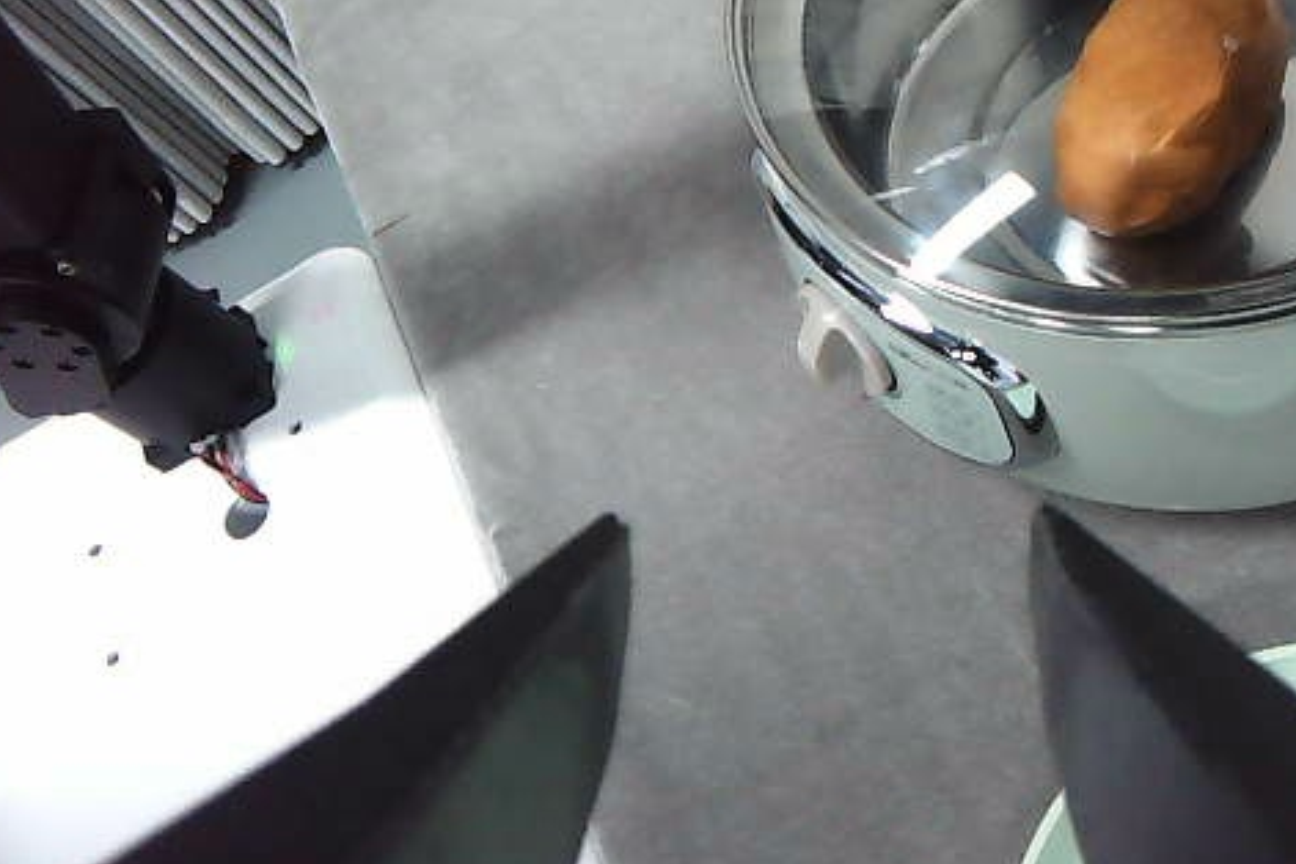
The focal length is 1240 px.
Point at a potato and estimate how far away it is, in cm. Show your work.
Location: (1173, 94)
Opposite edges: (1088, 38), (1253, 162)
Size in the image = √((1253 − 1088)² + (162 − 38)²) = 206 px
Physical size ≈ 6.4 cm
Depth = focal length × physical size ÷ size in the image = 1240 × 6.4 ÷ 206 = 38.5 cm
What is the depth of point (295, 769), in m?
0.078
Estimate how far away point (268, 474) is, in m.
0.501
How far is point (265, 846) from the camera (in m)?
0.070
